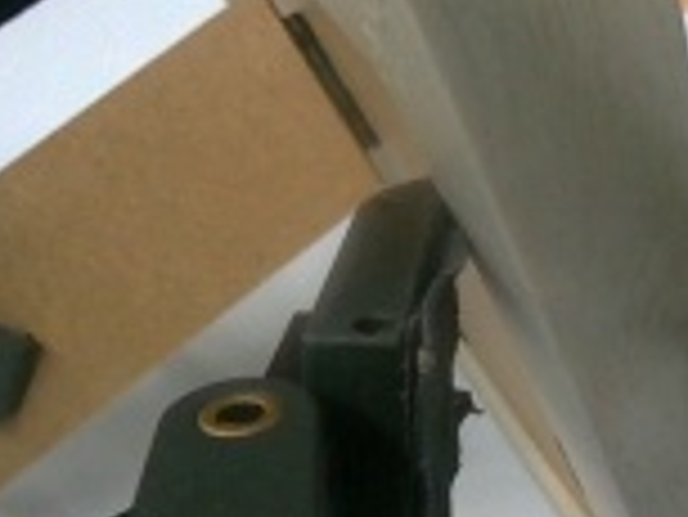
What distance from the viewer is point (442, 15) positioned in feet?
0.21

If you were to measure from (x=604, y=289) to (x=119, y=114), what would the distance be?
0.14m

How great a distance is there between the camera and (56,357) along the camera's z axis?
226 millimetres

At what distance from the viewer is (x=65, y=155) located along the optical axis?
20.7 centimetres

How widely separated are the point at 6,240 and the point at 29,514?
130 mm

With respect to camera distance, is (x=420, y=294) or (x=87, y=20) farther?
(x=87, y=20)

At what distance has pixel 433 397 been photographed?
8.1cm

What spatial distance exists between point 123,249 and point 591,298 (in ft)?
0.48

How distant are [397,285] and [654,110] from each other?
25mm

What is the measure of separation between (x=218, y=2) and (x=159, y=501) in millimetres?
465

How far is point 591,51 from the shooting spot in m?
0.07

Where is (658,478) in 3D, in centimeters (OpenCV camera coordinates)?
(3.4, 2.4, 10.1)

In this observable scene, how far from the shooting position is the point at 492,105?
0.231ft

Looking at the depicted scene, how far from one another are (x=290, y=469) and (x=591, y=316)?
3.3 centimetres

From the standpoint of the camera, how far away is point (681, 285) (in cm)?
8.7

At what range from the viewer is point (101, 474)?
316mm

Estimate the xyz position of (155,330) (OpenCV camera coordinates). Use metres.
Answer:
(-0.039, 0.015, 0.221)

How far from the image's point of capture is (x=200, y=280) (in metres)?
0.21

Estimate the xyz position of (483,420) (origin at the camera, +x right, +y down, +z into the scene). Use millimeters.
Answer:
(40, 46, 275)
